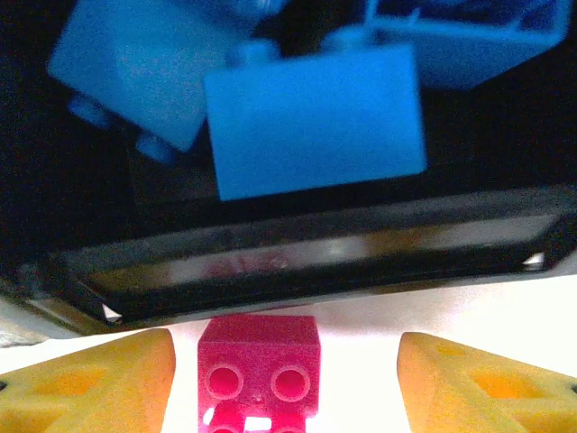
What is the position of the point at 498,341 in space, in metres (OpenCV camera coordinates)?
(0.066, 0.037, 0.108)

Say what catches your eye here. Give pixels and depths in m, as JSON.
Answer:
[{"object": "blue bricks", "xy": [315, 122], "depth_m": 0.052}, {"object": "magenta brick", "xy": [260, 362], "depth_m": 0.088}, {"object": "black tray", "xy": [315, 262], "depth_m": 0.065}]

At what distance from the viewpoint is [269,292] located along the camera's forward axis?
74 millimetres

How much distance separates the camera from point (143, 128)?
0.07 m

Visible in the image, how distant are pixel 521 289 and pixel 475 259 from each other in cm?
5.0

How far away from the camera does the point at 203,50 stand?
0.06 meters

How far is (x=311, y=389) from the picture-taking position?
0.285 ft

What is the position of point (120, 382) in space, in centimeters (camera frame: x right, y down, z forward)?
(-3.0, 3.0, 6.5)

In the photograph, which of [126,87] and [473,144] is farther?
[473,144]

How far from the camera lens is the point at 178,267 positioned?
0.06 metres

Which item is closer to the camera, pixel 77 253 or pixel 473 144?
pixel 77 253

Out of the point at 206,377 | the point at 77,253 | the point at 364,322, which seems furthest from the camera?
the point at 364,322

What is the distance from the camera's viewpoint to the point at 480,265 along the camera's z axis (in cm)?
7.2

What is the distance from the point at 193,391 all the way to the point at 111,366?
0.05 m

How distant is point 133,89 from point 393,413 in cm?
11.5

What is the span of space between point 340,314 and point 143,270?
0.07 metres

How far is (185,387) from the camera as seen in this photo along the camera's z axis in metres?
0.11

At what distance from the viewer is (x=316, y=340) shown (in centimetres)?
9.1
